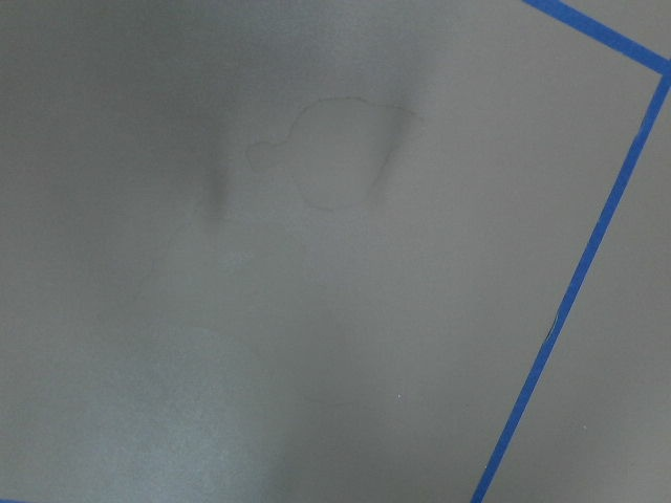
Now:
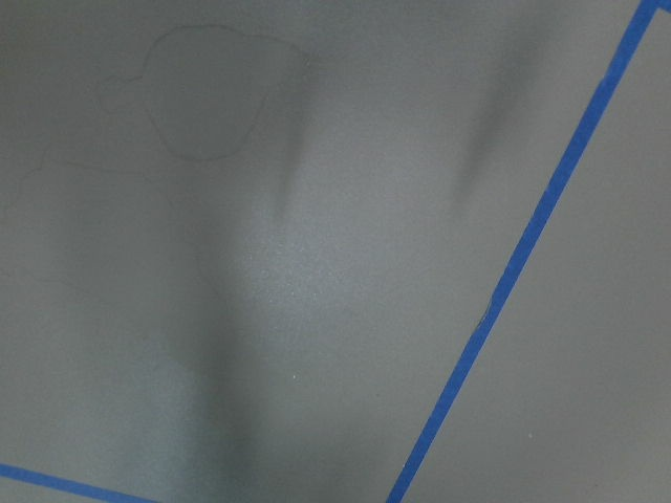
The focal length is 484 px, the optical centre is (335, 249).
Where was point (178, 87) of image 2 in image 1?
[315, 149]
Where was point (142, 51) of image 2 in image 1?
[286, 119]
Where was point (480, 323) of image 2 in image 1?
[549, 334]
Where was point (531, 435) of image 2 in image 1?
[585, 427]
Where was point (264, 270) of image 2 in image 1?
[378, 303]
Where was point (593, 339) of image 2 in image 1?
[631, 339]
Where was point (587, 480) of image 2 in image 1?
[627, 461]
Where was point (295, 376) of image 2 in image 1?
[399, 396]
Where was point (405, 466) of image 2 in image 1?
[486, 468]
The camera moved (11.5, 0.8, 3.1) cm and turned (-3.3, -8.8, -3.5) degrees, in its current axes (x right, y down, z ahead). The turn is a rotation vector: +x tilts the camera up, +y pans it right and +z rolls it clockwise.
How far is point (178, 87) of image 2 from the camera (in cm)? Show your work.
Match in image 1: (315, 149)
Lens distortion: small
Corrected for the turn = (315, 149) rotated by (3.3, 8.8, 3.5) degrees = (397, 120)
Disparity in x = 397 − 178 = 219 px
Pixels from centre = 397 − 335 = 62 px
Depth = (focal length × move right − pixels from centre × move ahead) / disparity = (484 × 11.5 − 62 × 3.1) / 219 = (5566 − 192.2) / 219 = 5373.8 / 219 = 24.5 cm
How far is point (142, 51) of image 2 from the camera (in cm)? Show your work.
Match in image 1: (286, 119)
Lens distortion: small
Corrected for the turn = (286, 119) rotated by (3.3, 8.8, 3.5) degrees = (369, 88)
Disparity in x = 369 − 142 = 227 px
Pixels from centre = 369 − 335 = 34 px
Depth = (focal length × move right − pixels from centre × move ahead) / disparity = (484 × 11.5 − 34 × 3.1) / 227 = (5566 − 105.4) / 227 = 5460.6 / 227 = 24.1 cm
